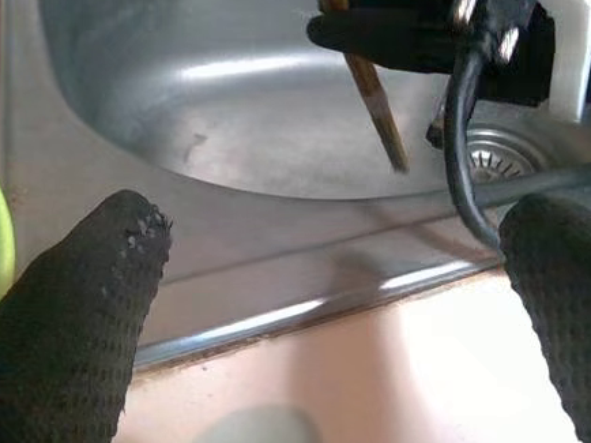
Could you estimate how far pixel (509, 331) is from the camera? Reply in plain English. The range from the camera to pixel (509, 331) is 13.7 cm.
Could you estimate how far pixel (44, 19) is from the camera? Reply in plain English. The range from the camera to pixel (44, 19) is 24.4 cm.
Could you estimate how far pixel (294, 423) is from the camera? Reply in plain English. The range from the camera to pixel (294, 423) is 11.9 cm.
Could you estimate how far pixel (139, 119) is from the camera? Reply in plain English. The range from the camera to pixel (139, 119) is 44.8 cm.
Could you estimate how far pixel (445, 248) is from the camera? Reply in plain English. The range from the camera to pixel (445, 248) is 15.2 cm.
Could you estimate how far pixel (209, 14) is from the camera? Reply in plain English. The range from the camera to pixel (209, 14) is 47.1 cm.
